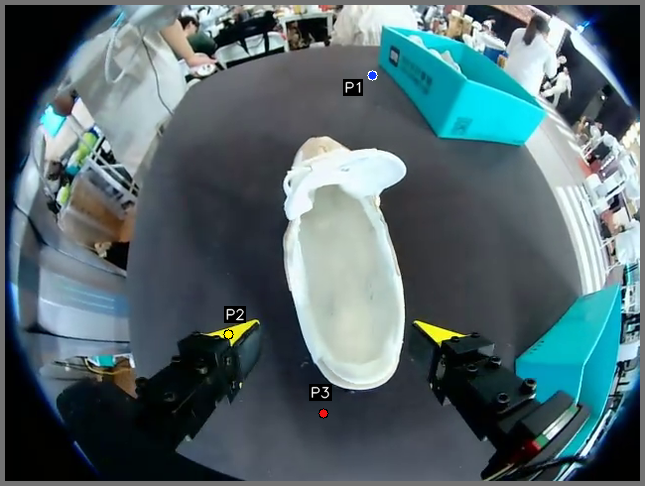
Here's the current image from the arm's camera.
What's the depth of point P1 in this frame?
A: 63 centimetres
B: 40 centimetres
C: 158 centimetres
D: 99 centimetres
B
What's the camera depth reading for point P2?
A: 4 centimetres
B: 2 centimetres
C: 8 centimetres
C
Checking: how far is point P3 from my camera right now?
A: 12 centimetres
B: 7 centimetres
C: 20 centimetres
C
